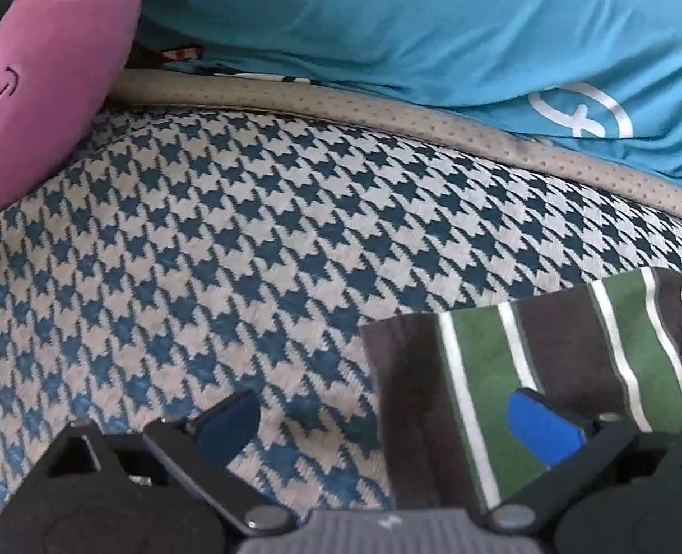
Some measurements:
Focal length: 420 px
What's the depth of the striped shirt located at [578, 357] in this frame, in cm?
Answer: Estimated at 16cm.
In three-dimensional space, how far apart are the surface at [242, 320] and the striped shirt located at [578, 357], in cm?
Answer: I get 15cm.
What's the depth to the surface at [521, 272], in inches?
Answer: The depth is 8in.
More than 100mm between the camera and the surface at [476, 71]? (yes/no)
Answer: Yes.
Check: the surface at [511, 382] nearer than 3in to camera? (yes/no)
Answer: No.
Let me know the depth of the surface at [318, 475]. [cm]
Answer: 15cm.
